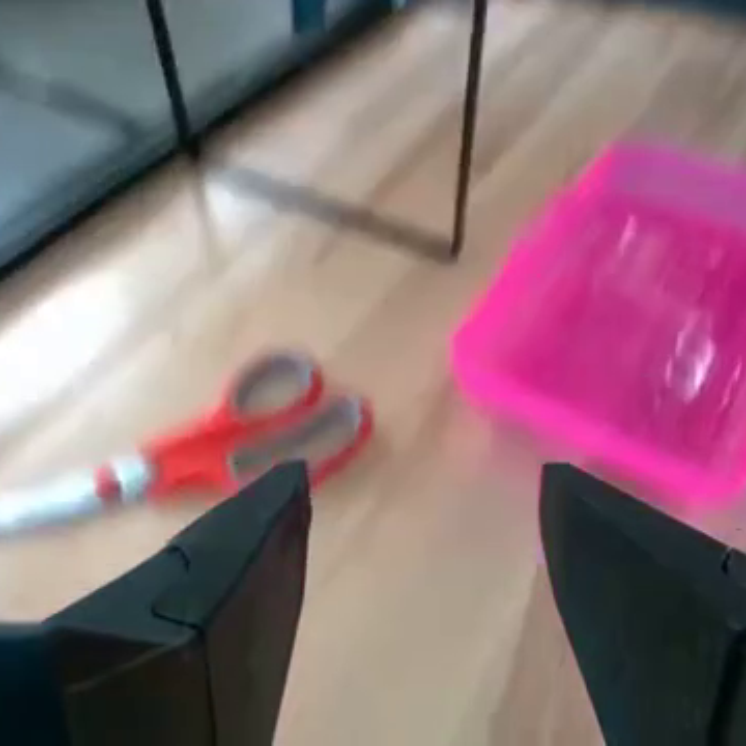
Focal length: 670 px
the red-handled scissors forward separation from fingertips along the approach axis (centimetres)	18
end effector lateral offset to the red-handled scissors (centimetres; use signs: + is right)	-5
